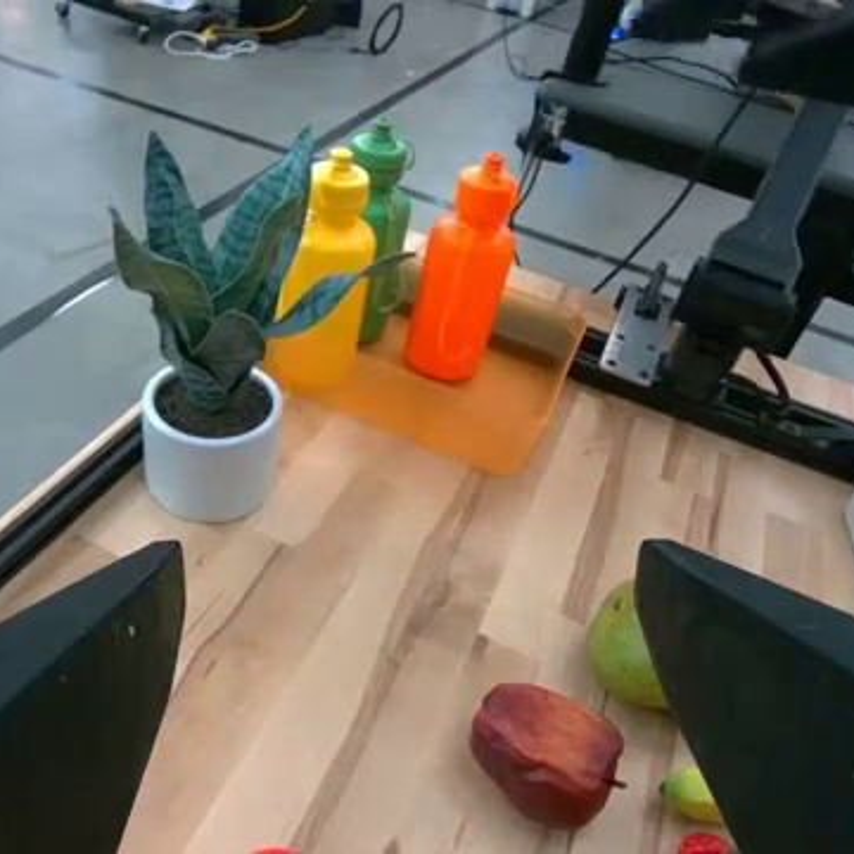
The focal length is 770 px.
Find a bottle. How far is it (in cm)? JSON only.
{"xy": [468, 252], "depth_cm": 61.8}
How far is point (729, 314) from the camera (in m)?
0.64
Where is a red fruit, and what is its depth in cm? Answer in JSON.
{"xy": [546, 746], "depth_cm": 38.7}
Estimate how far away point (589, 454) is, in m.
0.65
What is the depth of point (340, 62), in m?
4.24
